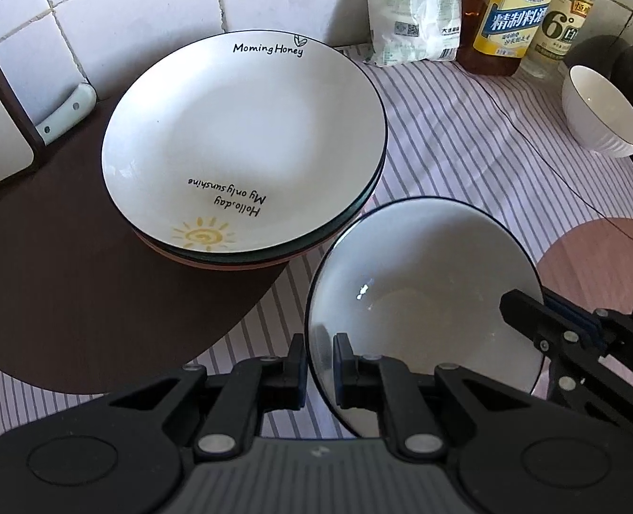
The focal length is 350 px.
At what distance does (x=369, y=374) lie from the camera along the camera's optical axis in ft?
0.32

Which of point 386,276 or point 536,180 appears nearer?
point 386,276

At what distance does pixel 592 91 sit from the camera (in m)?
0.28

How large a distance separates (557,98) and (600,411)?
1.335 ft

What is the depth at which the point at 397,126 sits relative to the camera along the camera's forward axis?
28.3cm

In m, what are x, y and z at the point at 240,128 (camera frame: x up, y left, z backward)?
(0.097, 0.058, -0.251)

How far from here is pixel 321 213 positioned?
0.21 meters

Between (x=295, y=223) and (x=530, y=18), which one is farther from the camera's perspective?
(x=530, y=18)

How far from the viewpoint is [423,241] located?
166mm

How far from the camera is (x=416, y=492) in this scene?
4.5 centimetres

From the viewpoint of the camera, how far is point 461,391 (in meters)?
0.07

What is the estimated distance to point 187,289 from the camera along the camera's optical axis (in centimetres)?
22.7

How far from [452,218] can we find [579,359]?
0.09 m

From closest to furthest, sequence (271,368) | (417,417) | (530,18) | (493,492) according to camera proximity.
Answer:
(493,492)
(417,417)
(271,368)
(530,18)

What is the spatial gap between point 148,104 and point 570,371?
30.6 cm

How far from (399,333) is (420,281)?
0.03 metres

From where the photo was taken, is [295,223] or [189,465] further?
[295,223]

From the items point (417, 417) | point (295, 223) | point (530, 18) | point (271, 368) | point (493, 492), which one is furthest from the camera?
point (530, 18)

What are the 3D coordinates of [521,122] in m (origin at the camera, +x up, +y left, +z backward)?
(0.139, -0.211, -0.301)

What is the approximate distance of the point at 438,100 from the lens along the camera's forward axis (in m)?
0.30

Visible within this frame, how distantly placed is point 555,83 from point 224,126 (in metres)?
0.41

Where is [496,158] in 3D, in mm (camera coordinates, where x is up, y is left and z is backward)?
(89, -161, -279)

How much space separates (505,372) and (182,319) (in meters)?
0.20
